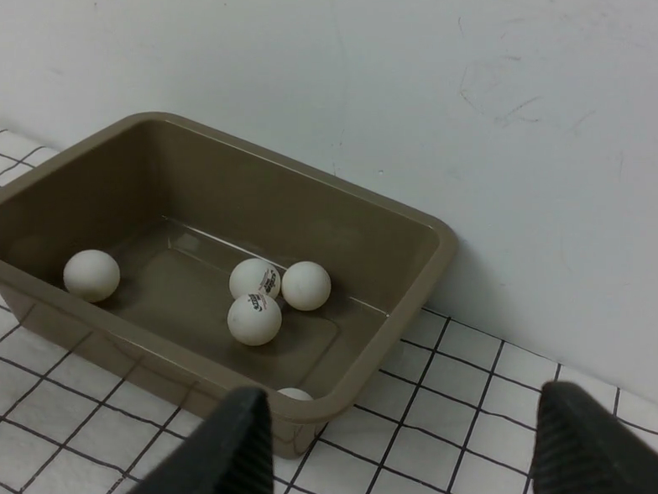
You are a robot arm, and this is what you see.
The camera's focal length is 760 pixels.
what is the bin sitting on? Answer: a white surface with black grid lines
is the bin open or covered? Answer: it's open at the top with no lid on.
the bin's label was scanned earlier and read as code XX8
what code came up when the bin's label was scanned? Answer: the scanned code was XX8.
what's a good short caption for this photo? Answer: white balls in a brown bin
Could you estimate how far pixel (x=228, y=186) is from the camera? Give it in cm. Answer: About 64.7 centimeters from the camera.
